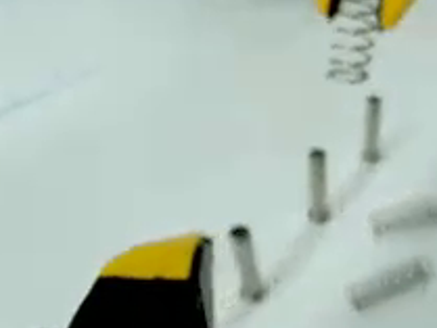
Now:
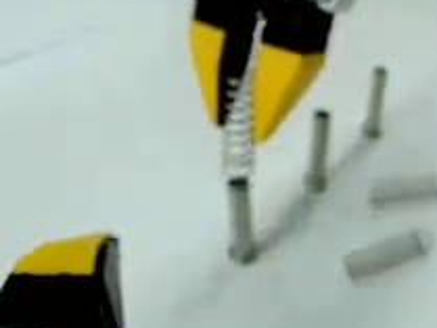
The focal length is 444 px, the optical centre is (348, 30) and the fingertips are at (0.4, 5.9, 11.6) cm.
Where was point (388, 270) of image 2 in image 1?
[392, 299]
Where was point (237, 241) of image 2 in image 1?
[245, 282]
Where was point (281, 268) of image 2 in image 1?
[288, 303]
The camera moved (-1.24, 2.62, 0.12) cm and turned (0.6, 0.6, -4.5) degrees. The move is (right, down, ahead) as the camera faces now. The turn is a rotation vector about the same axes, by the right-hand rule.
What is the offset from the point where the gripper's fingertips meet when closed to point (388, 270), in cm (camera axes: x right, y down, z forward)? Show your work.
Match in image 1: (392, 299)
Lens distortion: too large to triangulate
Depth by eye ≈ 22.4 cm
Right of the camera ≈ 2.3 cm
Down from the camera ≈ 13.6 cm
Offset = (right, down, depth) - fingertips = (2.3, 13.6, 22.4) - (0.4, 5.9, 11.6) = (1.9, 7.7, 10.8) cm
Between the fingers? no
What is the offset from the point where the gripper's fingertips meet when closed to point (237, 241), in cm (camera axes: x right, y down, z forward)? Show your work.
Match in image 1: (245, 282)
Lens distortion: too large to triangulate
Depth by eye ≈ 21.2 cm
Right of the camera ≈ -5.9 cm
Down from the camera ≈ 11.2 cm
Offset = (right, down, depth) - fingertips = (-5.9, 11.2, 21.2) - (0.4, 5.9, 11.6) = (-6.3, 5.3, 9.6) cm
Between the fingers? no
